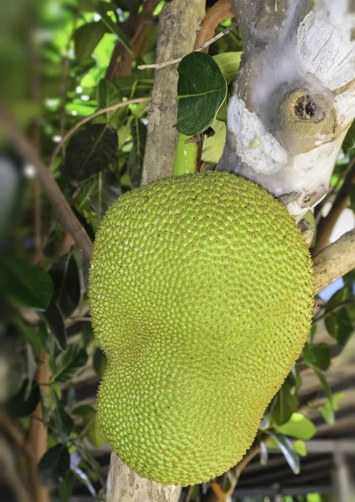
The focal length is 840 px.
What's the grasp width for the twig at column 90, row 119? Approx. 0.3 inches.
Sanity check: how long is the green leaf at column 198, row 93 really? Approx. 4.2 inches.
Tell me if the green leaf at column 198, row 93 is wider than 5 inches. No.
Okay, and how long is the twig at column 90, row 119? Approx. 7.4 inches.
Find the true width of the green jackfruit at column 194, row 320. Approx. 10.4 inches.
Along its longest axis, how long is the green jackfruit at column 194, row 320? Approx. 15.2 inches.
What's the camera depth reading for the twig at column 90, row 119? Approx. 55.8 inches.
